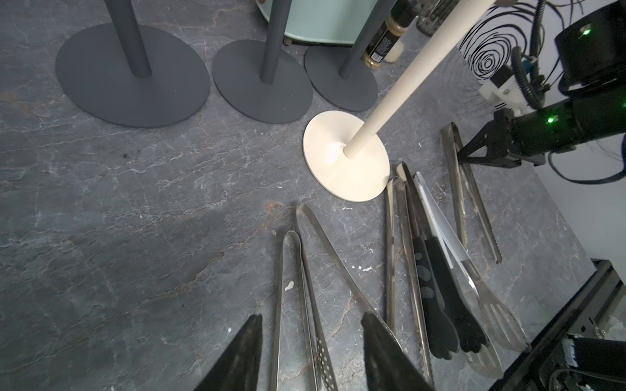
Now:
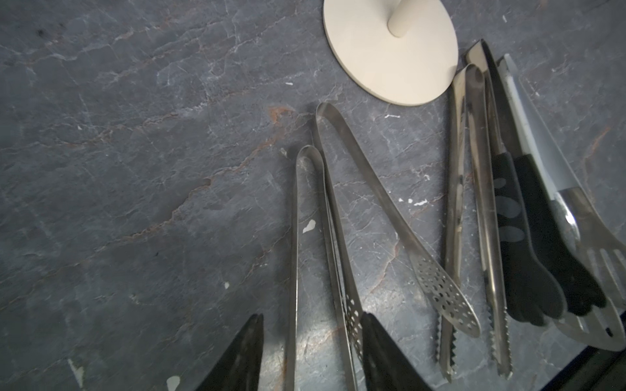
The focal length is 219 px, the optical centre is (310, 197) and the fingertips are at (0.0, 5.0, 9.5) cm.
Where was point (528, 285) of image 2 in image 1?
[439, 329]
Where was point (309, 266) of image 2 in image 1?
[288, 315]
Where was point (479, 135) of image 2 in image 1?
[404, 222]
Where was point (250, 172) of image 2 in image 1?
[250, 247]
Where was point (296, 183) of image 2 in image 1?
[282, 255]
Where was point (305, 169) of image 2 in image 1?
[287, 245]
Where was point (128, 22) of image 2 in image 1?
[180, 149]
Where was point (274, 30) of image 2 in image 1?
[271, 153]
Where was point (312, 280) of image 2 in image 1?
[290, 326]
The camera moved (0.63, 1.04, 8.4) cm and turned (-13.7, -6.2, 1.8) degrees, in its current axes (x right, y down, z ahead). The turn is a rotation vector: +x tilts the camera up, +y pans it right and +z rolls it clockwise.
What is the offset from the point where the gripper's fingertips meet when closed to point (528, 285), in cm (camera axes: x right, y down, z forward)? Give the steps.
Same point in image 1: (439, 329)
Lens distortion: small
Corrected for the turn = (439, 329) rotated by (13.7, 6.2, -1.8) degrees = (460, 268)
Shift in x = 460 - 528 = -68 px
Pixels from centre = 460 - 310 = 150 px
Depth = (focal length × move right - pixels from centre × move ahead) / shift = (219 × 0.63 - 150 × 8.4) / (-68) = (137.97 - 1260) / (-68) = -1122.03 / (-68) = 16.5 cm
Right of the camera ≈ 16.4 cm
Down from the camera ≈ 6.2 cm
Offset = (right, down, depth) - fingertips = (16.4, 6.2, 16.5) - (0.0, 5.0, 9.5) = (16.4, 1.2, 7.0) cm
Between the fingers? no
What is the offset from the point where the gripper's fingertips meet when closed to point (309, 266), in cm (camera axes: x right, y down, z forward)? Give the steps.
Same point in image 1: (288, 315)
Lens distortion: small, but non-square pixels can throw off triangulation
Estimated depth ≈ 15.3 cm
Right of the camera ≈ -0.1 cm
Down from the camera ≈ 4.5 cm
Offset = (right, down, depth) - fingertips = (-0.1, 4.5, 15.3) - (0.0, 5.0, 9.5) = (-0.1, -0.5, 5.8) cm
Between the fingers? no
